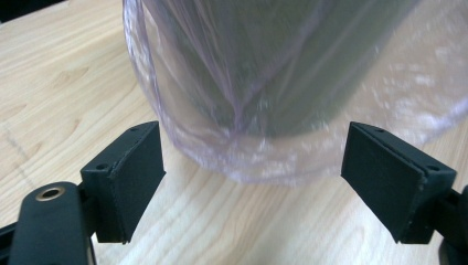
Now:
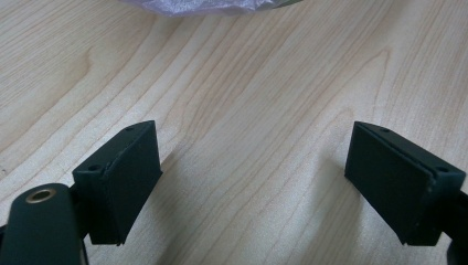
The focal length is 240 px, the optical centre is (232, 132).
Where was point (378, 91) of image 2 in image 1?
hidden
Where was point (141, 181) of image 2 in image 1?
on the gripper
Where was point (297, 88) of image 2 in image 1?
[320, 207]
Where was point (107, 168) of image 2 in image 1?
on the gripper
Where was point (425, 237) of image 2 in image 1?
on the gripper
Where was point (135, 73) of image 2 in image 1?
[197, 188]
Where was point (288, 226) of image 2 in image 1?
out of view
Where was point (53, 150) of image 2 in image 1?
[139, 253]
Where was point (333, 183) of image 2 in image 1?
out of view
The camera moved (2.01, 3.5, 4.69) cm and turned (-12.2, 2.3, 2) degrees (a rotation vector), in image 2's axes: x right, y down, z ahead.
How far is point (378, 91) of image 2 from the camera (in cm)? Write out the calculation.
In image 1: hidden, so can't triangulate
Estimated depth ≈ 12.0 cm
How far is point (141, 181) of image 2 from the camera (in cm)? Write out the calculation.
In image 1: it moves with the camera, so can't triangulate
Estimated depth ≈ 7.7 cm
